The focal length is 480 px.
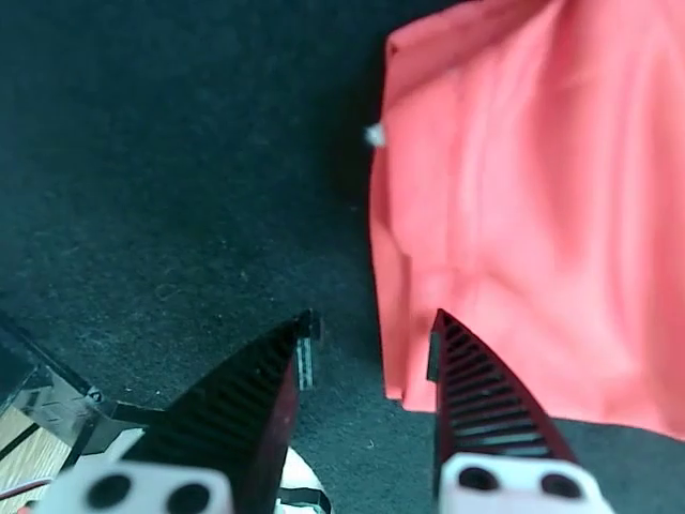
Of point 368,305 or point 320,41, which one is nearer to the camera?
point 320,41

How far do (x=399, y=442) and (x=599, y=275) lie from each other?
0.102 metres

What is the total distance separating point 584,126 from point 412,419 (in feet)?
0.387

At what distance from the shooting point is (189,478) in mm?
74

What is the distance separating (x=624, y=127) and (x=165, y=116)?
105 millimetres

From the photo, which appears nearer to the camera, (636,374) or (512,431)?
(512,431)

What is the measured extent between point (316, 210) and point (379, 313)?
0.040 metres

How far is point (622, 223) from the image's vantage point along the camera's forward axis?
12.2cm

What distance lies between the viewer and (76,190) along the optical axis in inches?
5.12

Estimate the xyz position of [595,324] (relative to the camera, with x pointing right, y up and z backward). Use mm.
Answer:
(70, -20, -140)

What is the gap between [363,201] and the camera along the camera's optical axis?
124mm

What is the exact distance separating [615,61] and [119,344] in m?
0.167

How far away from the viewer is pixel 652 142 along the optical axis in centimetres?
11.0

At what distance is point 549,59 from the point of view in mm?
101

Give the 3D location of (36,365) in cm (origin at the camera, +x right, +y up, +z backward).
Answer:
(-11.7, -4.0, -17.7)

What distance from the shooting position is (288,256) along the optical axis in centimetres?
13.7

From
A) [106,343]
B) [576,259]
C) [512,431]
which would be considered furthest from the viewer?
[106,343]

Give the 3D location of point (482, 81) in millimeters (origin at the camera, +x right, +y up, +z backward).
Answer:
(27, 38, -104)

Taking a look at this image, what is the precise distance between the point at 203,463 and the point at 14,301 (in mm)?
119

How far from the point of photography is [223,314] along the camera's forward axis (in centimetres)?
15.4

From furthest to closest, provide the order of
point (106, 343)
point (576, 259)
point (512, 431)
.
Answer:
point (106, 343)
point (576, 259)
point (512, 431)

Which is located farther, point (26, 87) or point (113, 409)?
point (113, 409)

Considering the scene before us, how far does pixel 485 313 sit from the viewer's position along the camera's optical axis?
0.452 ft
